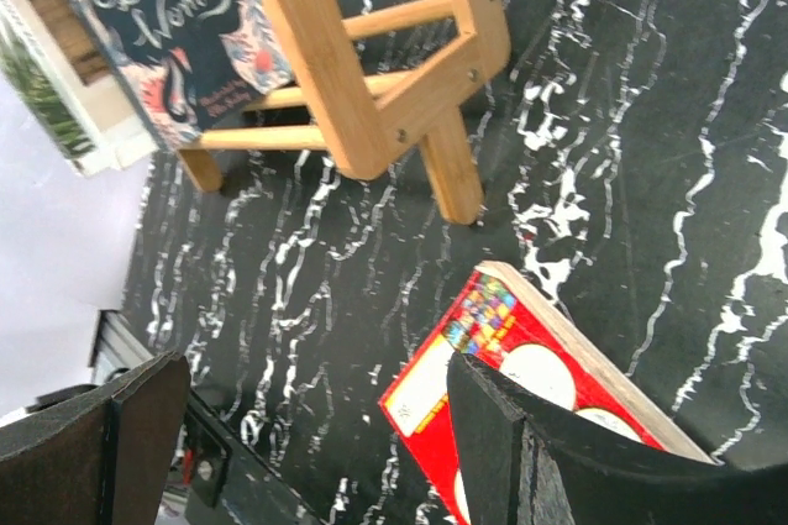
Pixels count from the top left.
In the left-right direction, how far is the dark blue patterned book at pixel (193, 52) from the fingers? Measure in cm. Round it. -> 10 cm left
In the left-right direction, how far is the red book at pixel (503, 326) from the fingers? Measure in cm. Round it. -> 10 cm right
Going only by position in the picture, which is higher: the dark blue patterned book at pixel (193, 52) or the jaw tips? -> the dark blue patterned book at pixel (193, 52)
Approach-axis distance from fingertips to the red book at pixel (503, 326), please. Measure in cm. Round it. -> 10 cm
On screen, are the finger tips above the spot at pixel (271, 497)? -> yes
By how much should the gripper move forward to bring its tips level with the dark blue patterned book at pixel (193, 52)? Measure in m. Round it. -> 0.33 m
